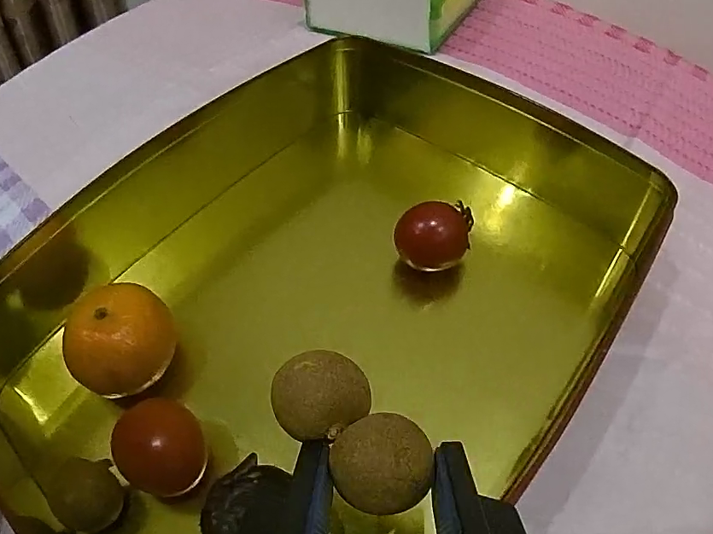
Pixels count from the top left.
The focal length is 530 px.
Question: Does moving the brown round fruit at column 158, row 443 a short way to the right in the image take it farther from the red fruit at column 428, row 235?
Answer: No

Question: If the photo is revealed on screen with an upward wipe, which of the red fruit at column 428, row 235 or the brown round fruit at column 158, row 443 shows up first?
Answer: The brown round fruit

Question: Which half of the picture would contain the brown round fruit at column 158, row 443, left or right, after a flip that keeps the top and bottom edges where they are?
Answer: Right

